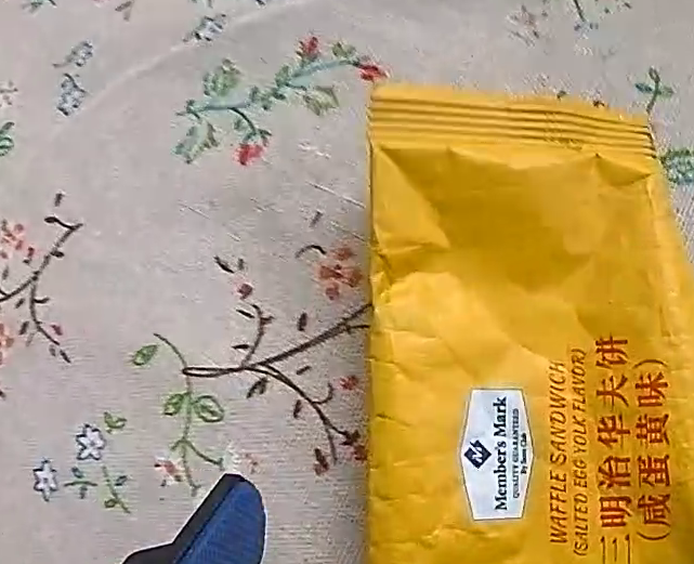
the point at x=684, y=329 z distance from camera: 10.8 cm
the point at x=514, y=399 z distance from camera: 11.3 cm
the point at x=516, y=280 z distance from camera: 11.7 cm
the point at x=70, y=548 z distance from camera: 14.5 cm
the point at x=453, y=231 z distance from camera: 11.8 cm
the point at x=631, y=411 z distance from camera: 10.7 cm
